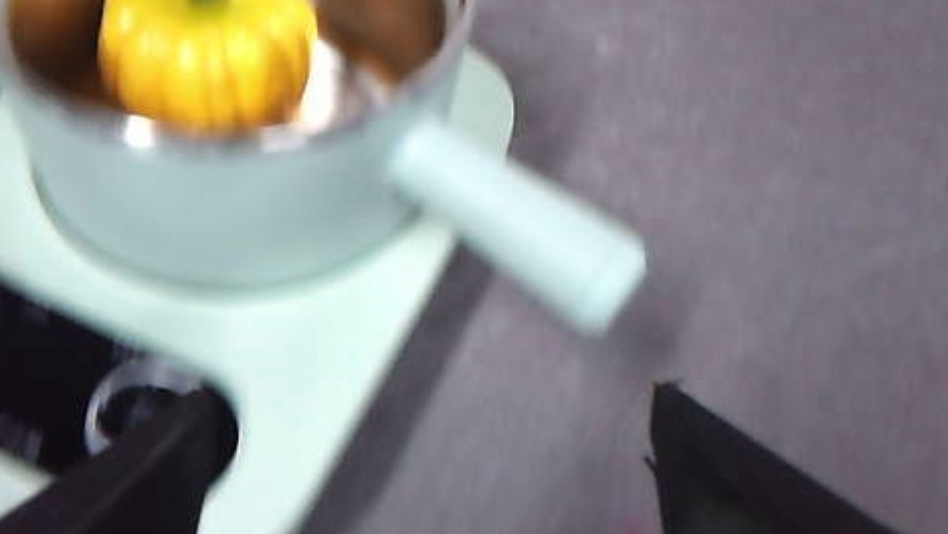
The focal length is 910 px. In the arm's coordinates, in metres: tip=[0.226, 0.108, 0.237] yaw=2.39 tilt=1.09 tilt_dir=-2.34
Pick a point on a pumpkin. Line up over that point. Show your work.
Pumpkin: at (207, 33)
Going straight down, the gripper lands: below the picture
Offset right in the picture ≈ -0.077 m
Offset up in the picture ≈ 0.198 m
Picture right, in the arm's axes = (cos(yaw), sin(yaw)) = (cos(2.39), sin(2.39)) = (-0.731, 0.683)
Picture up, in the arm's axes = (-sin(yaw), cos(yaw)) = (-0.683, -0.731)
Move = offset right * picture right + offset up * picture up = -0.077 * (-0.731, 0.683) + 0.198 * (-0.683, -0.731) = (-0.079, -0.197) m
Target = tip + move = (0.226, 0.108) + (-0.079, -0.197) = (0.147, -0.089) m
Distance to move = sqrt((-0.079)^2 + (-0.197)^2) = 0.212 m
Lined up to begin with (within 0.02 m)? 0.212 >= 0.02, so no
